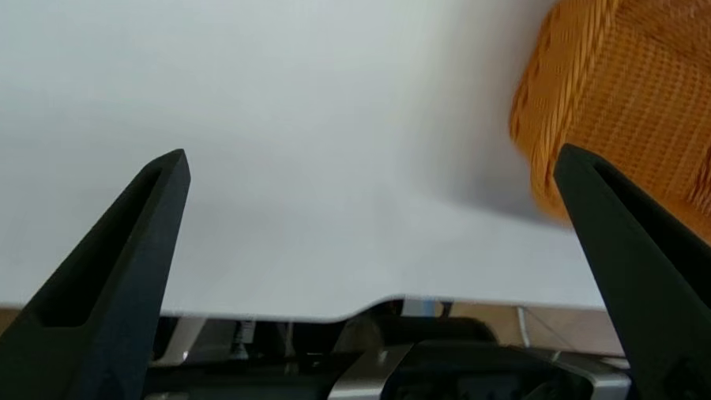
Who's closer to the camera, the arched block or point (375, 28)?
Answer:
I can't tell, because I don't see any arched block.
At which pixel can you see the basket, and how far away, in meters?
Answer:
(682, 93), 0.46 m
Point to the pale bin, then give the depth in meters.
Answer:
I can't see the pale bin here.
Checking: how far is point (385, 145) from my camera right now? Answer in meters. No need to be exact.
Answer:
0.39 m.
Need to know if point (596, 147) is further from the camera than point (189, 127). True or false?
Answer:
True
